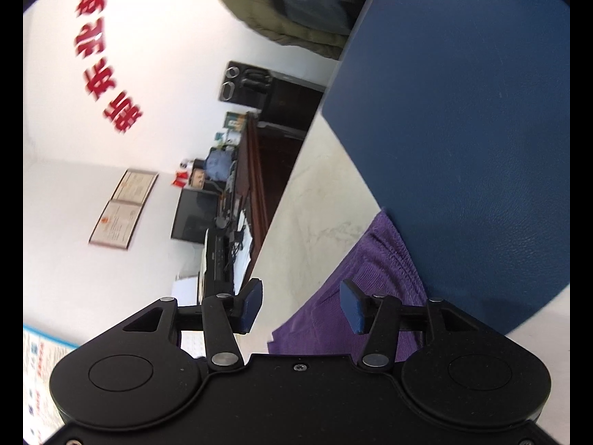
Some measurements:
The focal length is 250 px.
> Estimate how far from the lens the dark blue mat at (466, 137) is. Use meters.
0.133
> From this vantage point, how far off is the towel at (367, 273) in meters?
0.208
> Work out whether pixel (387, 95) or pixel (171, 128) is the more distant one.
pixel (171, 128)
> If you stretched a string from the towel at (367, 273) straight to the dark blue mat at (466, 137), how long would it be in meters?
0.133
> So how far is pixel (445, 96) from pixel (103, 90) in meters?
2.133
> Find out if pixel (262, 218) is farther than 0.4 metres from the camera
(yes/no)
Yes.
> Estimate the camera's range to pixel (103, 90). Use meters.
1.260
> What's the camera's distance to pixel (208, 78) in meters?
1.435
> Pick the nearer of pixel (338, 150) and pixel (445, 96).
pixel (445, 96)
